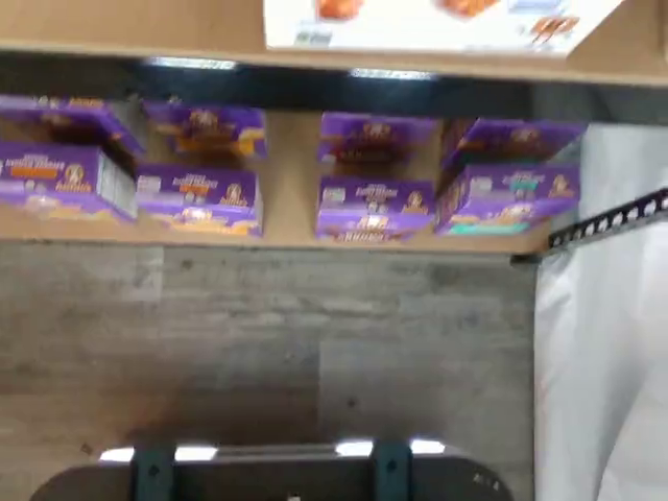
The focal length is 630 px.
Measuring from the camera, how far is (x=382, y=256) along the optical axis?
3.314ft

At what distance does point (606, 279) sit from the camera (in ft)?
3.124

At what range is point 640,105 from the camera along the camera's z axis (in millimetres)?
336

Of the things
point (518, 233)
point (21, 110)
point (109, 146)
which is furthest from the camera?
point (518, 233)

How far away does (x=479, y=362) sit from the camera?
100.2cm

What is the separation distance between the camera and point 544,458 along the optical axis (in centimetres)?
95.9

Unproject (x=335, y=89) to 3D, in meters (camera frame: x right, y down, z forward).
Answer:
(-0.004, -0.089, 0.325)

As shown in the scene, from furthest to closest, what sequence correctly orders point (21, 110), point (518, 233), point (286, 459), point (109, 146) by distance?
1. point (518, 233)
2. point (109, 146)
3. point (21, 110)
4. point (286, 459)

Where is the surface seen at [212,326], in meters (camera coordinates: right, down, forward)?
(-0.203, 0.100, 0.979)

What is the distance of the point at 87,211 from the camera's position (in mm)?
819

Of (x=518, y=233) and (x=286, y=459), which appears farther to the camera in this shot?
(x=518, y=233)

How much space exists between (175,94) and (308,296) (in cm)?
67.7

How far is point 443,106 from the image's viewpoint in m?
0.342

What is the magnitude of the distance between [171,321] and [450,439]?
470mm

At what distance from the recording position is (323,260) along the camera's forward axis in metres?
1.003

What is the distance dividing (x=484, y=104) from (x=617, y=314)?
724 millimetres

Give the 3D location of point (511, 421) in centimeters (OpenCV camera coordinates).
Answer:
(26.6, 25.0, 99.5)

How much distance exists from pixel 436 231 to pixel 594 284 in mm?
251

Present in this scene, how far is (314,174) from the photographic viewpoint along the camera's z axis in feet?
3.083

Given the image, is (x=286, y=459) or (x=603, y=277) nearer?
(x=286, y=459)

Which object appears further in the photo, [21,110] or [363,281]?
[363,281]

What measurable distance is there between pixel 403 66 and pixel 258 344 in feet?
2.418

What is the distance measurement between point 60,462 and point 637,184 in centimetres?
96.8
